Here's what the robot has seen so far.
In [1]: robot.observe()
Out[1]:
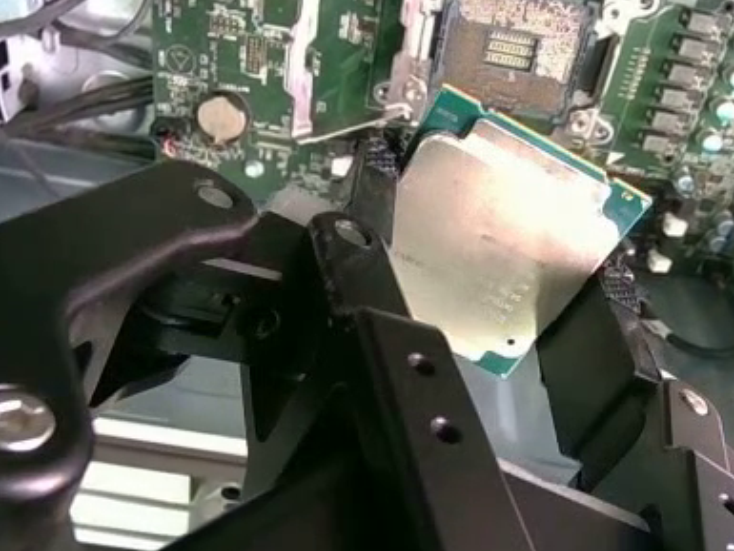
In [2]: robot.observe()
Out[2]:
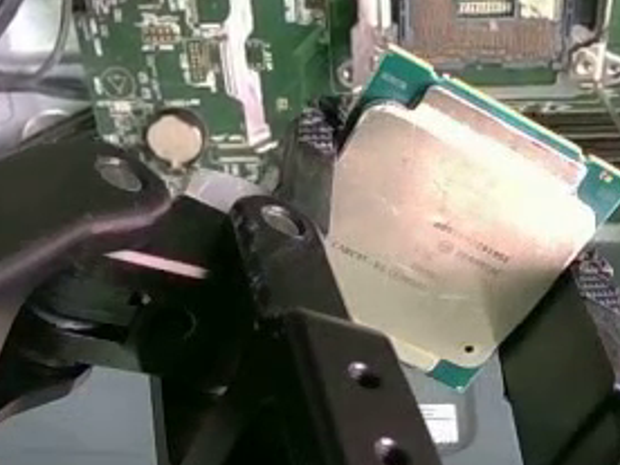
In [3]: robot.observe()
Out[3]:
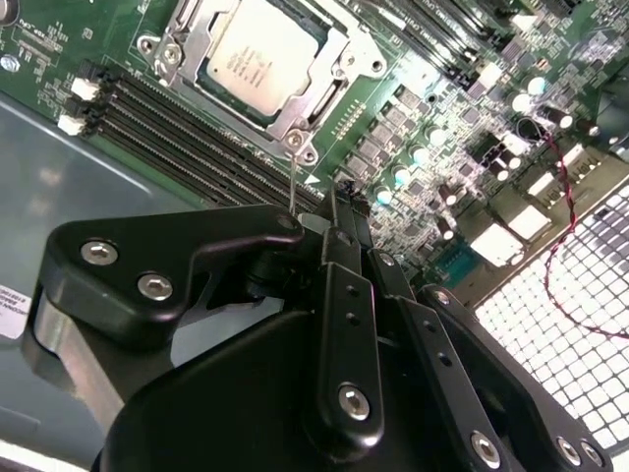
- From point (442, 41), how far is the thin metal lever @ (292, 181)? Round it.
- 10 cm
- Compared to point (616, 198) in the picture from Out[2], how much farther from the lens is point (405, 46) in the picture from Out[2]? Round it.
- 16 cm
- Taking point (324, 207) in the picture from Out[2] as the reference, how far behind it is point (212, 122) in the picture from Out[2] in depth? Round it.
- 20 cm
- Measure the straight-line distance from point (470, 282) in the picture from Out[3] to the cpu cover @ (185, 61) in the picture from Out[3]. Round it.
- 19 cm
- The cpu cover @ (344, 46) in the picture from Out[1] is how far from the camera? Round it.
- 31 cm
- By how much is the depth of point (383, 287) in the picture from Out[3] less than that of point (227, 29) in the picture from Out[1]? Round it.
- 20 cm
